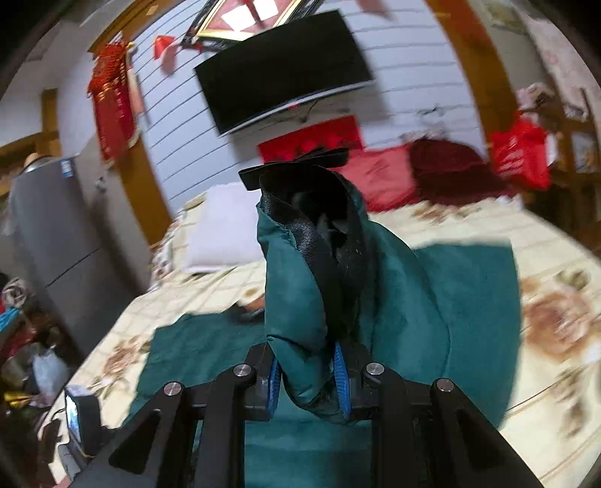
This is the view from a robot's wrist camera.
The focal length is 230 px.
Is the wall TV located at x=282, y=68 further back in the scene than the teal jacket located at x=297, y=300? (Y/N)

Y

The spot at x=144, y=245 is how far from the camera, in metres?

roughly 1.365 m

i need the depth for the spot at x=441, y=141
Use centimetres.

roughly 81.9 cm

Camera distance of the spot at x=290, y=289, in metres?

roughly 0.089 m

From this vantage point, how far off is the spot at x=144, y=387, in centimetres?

roughly 29.6 cm

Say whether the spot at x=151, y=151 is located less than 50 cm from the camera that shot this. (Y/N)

N

